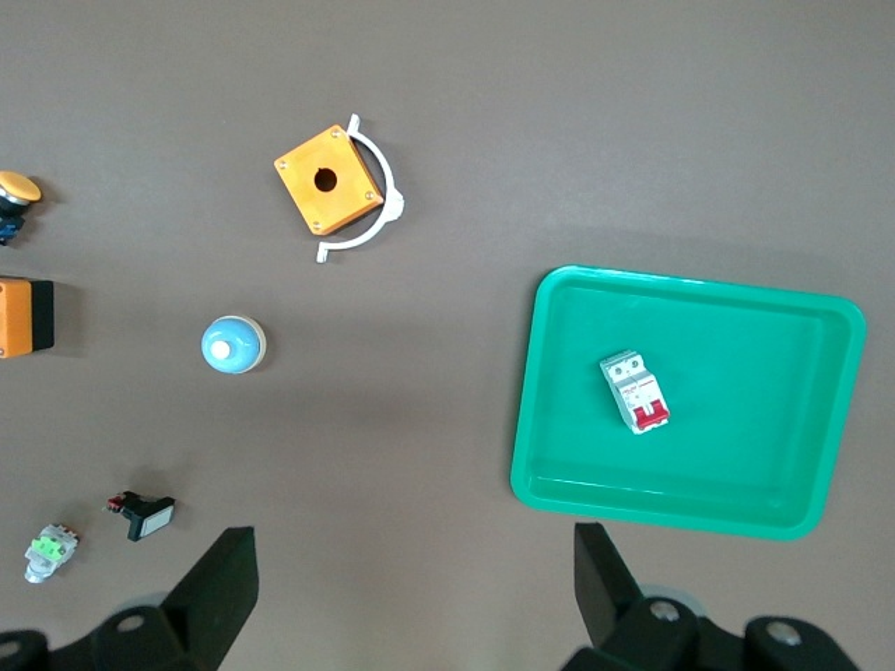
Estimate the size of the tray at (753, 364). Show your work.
True size: about 33.1 cm
Opposite edges: (524, 384), (844, 422)
Size in pixels = sqrt((844 - 524)^2 + (422 - 384)^2) = 322 px
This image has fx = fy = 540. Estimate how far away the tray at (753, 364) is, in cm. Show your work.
Distance = focal length * true size / size in pixels = 540 * 33.1 / 322 = 55.5 cm
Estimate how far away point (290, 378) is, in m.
0.601
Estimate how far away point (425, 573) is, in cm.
63.1
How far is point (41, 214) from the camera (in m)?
0.586
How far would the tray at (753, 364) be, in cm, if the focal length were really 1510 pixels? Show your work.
Distance = focal length * true size / size in pixels = 1510 * 33.1 / 322 = 155.2 cm
